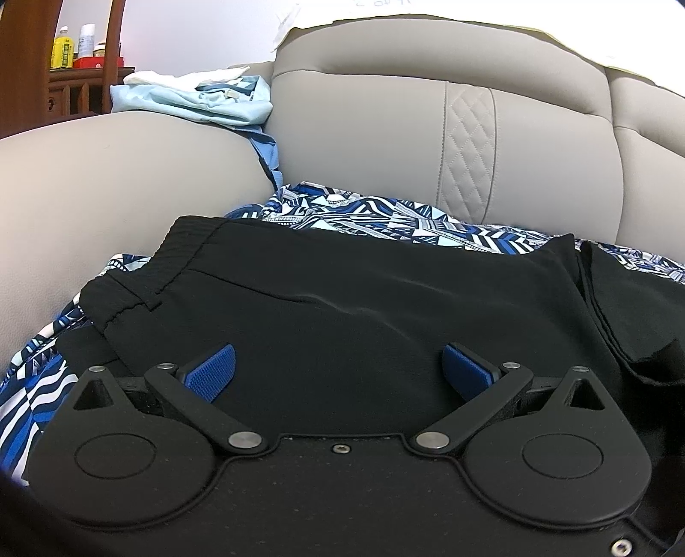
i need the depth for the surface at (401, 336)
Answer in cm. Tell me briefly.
Looks like 15 cm.
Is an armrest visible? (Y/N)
Y
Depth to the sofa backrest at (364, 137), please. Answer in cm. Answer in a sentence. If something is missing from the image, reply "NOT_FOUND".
It's 47 cm away.
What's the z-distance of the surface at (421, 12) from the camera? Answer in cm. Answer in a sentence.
It's about 42 cm away.
